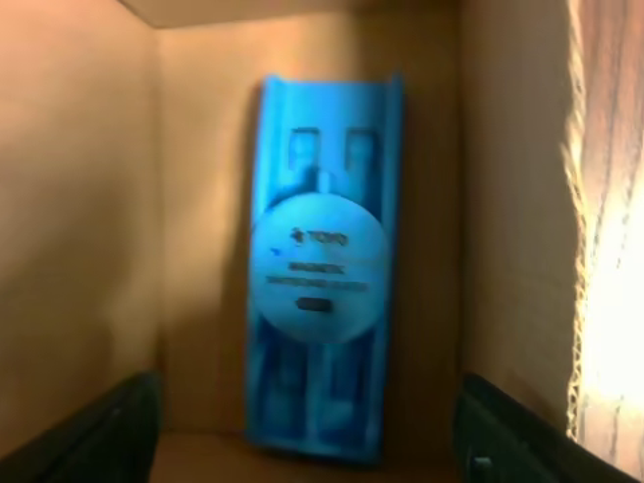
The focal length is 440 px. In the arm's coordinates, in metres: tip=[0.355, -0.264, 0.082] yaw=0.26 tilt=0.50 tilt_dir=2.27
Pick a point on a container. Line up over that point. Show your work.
Container: at (43, 201)
Spot straight below the gripper: (337, 337)
Gap right in the image ≈ -0.086 m
Gap up in the image ≈ 0.046 m
Image right, in the arm's axes = (cos(yaw), sin(yaw)) = (cos(0.26), sin(0.26)) = (0.966, 0.257)
Image up, in the arm's axes = (-sin(yaw), cos(yaw)) = (-0.257, 0.966)
Move = gap right × image right + gap up × image up = -0.086 × (0.966, 0.257) + 0.046 × (-0.257, 0.966) = (-0.095, 0.022) m
Target = tip + move = (0.355, -0.264) + (-0.095, 0.022) = (0.260, -0.242) m
Distance to move = √((-0.095)² + 0.022²) = 0.098 m
Lined up already (within 0.02 m)? 0.098 ≥ 0.02, so no
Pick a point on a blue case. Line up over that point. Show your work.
Blue case: at (322, 269)
Spot straight below the gripper: (337, 337)
Gap right in the image ≈ -0.006 m
Gap up in the image ≈ 0.024 m
Image right, in the arm's axes = (cos(yaw), sin(yaw)) = (cos(0.26), sin(0.26)) = (0.966, 0.257)
Image up, in the arm's axes = (-sin(yaw), cos(yaw)) = (-0.257, 0.966)
Move = gap right × image right + gap up × image up = -0.006 × (0.966, 0.257) + 0.024 × (-0.257, 0.966) = (-0.012, 0.022) m
Target = tip + move = (0.355, -0.264) + (-0.012, 0.022) = (0.343, -0.242) m
Distance to move = √((-0.012)² + 0.022²) = 0.025 m
Lined up already (within 0.02 m)? 0.025 ≥ 0.02, so no
